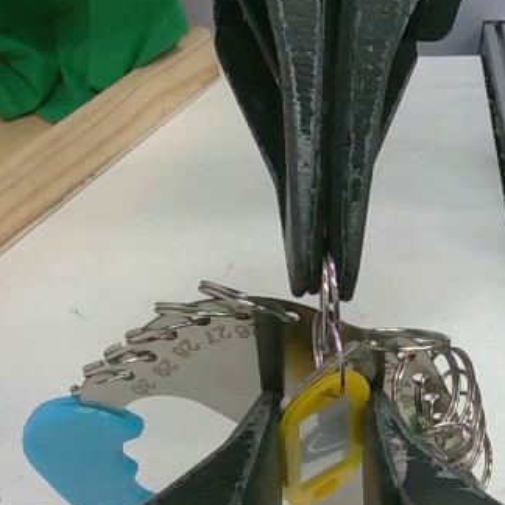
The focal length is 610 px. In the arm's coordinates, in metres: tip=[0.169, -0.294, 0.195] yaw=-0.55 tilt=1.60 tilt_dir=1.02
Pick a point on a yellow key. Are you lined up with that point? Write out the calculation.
Yellow key: pixel (320, 420)
Going straight down, the gripper lands at: (322, 403)
Offset right in the image ≈ 0.000 m
Offset up in the image ≈ -0.011 m
Image right, in the arm's axes = (cos(yaw), sin(yaw)) = (cos(-0.55), sin(-0.55)) = (0.853, -0.523)
Image up, in the arm's axes = (-sin(yaw), cos(yaw)) = (0.523, 0.853)
Move = offset right · image right + offset up · image up = 0.000 · (0.853, -0.523) + (-0.011) · (0.523, 0.853) = (-0.006, -0.009) m
New position = tip + move = (0.169, -0.294) + (-0.006, -0.009) = (0.163, -0.303) m
Distance to move = √((-0.006)² + (-0.009)²) = 0.011 m
Lined up (within 0.02 m)? 0.011 < 0.02, so yes
